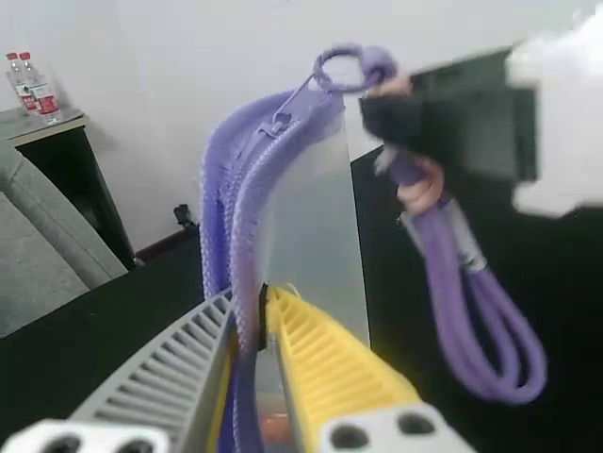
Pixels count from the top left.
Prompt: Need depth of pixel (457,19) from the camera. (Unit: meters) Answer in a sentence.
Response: The estimated depth of pixel (457,19) from the camera is 0.679 m.

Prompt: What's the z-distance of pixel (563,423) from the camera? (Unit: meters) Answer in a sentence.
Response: Pixel (563,423) lies at roughly 0.237 m from the camera.

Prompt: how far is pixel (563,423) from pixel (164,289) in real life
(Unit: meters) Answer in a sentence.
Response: Measured point to point, pixel (164,289) and pixel (563,423) are 0.300 m apart.

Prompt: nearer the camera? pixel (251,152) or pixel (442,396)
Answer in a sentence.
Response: Measured from the camera, the closer of pixel (251,152) and pixel (442,396) is pixel (251,152).

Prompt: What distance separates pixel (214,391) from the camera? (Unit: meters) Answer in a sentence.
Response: The depth of pixel (214,391) is 0.094 m.

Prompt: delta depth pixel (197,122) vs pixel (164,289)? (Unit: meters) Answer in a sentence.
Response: The range offset of pixel (197,122) beyond pixel (164,289) is 1.028 m.

